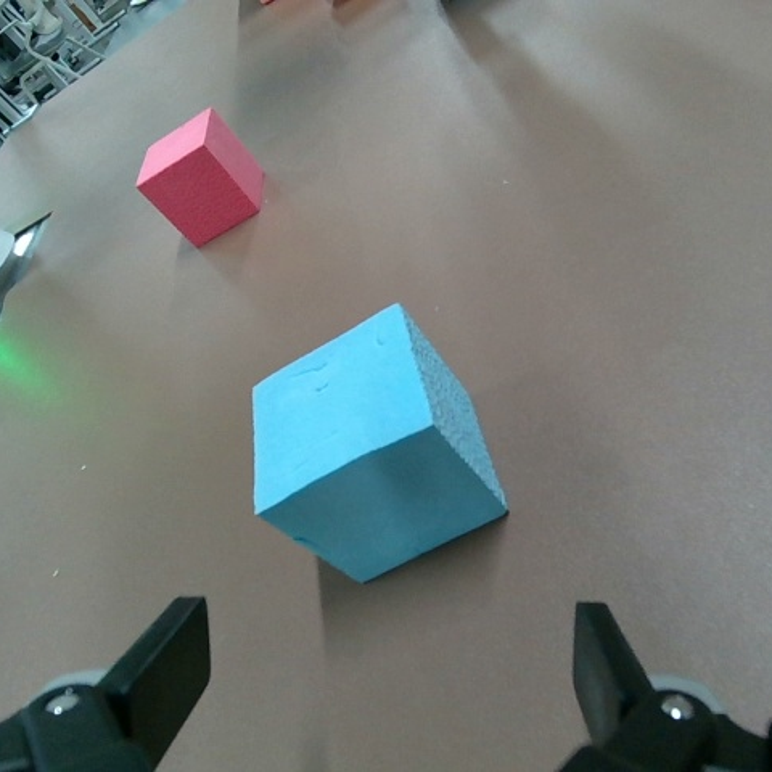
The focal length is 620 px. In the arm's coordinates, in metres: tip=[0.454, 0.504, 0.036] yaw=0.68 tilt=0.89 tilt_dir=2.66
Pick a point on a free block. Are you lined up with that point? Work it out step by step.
Free block: at (375, 473)
Spot straight below the gripper: (469, 659)
Gap right in the image ≈ -0.006 m
Gap up in the image ≈ 0.042 m
Image right, in the arm's axes = (cos(yaw), sin(yaw)) = (cos(0.68), sin(0.68)) = (0.778, 0.629)
Image up, in the arm's axes = (-sin(yaw), cos(yaw)) = (-0.629, 0.778)
Move = gap right × image right + gap up × image up = -0.006 × (0.778, 0.629) + 0.042 × (-0.629, 0.778) = (-0.031, 0.029) m
Target = tip + move = (0.454, 0.504) + (-0.031, 0.029) = (0.423, 0.533) m
Distance to move = √((-0.031)² + 0.029²) = 0.042 m
Lined up (within 0.02 m)? 0.042 ≥ 0.02, so no
